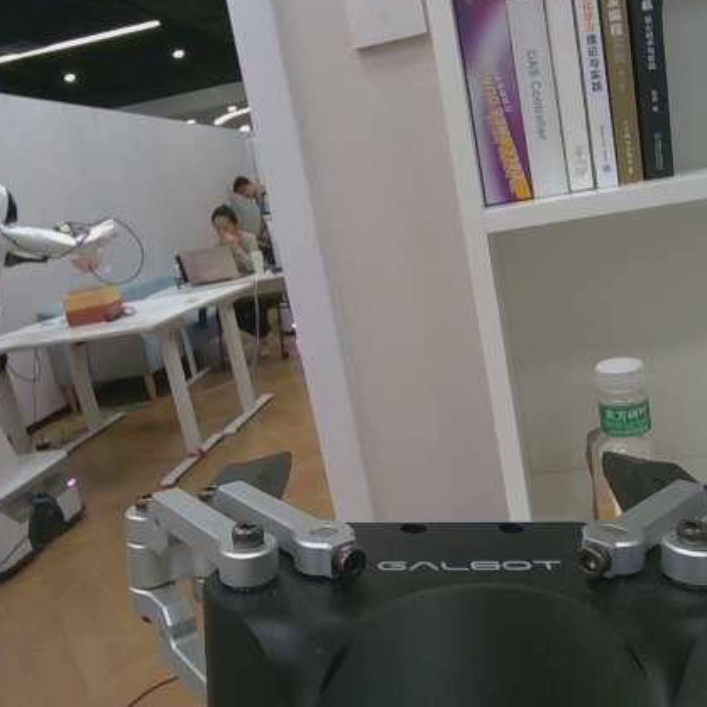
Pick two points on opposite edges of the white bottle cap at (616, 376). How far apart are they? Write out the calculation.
True size ≈ 3.7 cm
Edge pixels: (596, 376), (643, 376)
Apparent size = 643 − 596 = 47 px
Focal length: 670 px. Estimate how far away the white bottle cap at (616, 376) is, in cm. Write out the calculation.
Distance from the camera = focal length × true size / apparent size = 670 × 3.7 / 47 = 52.7 cm
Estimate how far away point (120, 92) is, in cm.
596.3
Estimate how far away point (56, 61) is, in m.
5.686
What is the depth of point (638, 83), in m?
0.545
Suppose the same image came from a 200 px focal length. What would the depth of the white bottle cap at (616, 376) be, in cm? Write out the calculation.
Distance from the camera = focal length × true size / apparent size = 200 × 3.7 / 47 = 15.7 cm
